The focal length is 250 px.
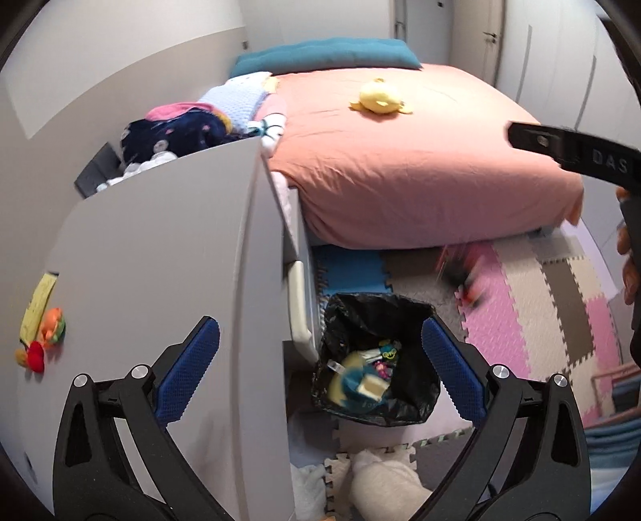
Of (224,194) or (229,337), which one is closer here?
(229,337)

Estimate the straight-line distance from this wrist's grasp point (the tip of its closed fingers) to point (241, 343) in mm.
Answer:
88

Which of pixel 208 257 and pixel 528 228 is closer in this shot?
pixel 208 257

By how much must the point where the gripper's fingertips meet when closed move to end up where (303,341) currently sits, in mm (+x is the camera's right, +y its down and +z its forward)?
(-39, 140, 358)

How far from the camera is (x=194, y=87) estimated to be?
0.91 meters

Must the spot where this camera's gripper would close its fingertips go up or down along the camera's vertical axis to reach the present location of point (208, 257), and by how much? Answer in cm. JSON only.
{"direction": "up", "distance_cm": 3.3}

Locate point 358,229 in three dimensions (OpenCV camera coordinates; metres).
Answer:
(0.128, -0.094, 0.884)

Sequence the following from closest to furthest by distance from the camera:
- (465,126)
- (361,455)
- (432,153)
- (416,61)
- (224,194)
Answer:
(224,194), (361,455), (432,153), (465,126), (416,61)

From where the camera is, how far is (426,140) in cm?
78.3

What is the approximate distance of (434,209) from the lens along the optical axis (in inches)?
32.71

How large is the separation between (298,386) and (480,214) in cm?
97.5

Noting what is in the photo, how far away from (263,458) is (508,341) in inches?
40.59

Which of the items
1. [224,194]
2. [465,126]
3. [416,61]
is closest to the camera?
[224,194]

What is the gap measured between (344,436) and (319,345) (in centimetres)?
35.8

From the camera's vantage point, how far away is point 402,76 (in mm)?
1248

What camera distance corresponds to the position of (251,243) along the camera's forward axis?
0.805 feet

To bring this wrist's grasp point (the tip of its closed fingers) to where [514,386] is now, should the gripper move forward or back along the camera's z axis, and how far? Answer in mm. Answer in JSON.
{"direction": "back", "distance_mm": 77}

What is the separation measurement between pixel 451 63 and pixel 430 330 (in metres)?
3.82

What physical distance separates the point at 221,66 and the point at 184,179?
1587 mm

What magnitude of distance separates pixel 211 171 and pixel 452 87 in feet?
5.21

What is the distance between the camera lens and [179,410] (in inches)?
2.52

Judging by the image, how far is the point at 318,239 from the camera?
92.8 cm

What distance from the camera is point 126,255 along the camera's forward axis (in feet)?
0.74

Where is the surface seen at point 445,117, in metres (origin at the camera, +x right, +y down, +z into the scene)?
(0.549, -0.620, 0.883)

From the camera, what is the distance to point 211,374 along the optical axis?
0.15 metres

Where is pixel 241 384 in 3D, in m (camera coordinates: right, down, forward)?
(-0.061, 0.096, 0.160)
